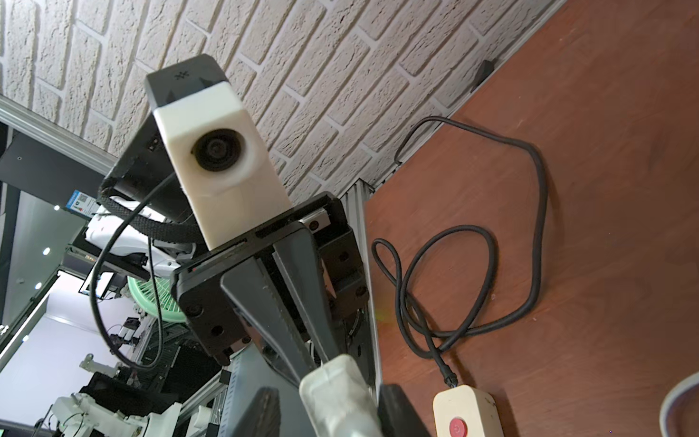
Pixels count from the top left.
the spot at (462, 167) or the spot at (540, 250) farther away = spot at (462, 167)
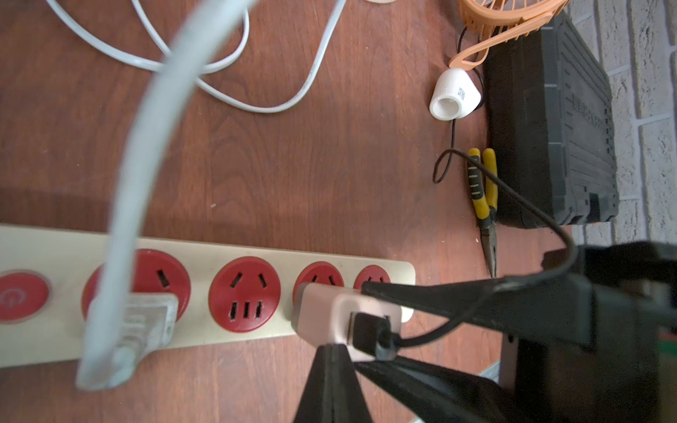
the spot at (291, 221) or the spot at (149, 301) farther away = spot at (291, 221)
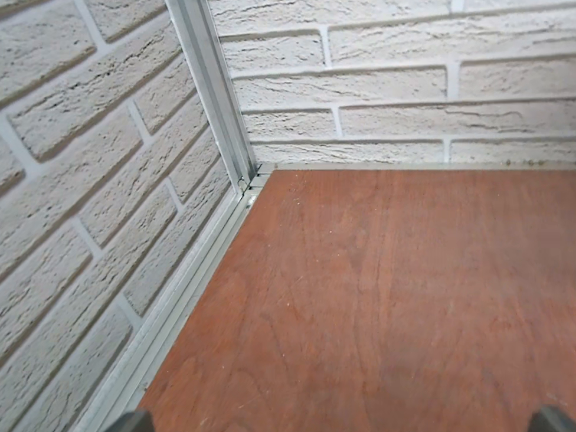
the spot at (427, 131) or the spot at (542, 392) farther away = spot at (427, 131)
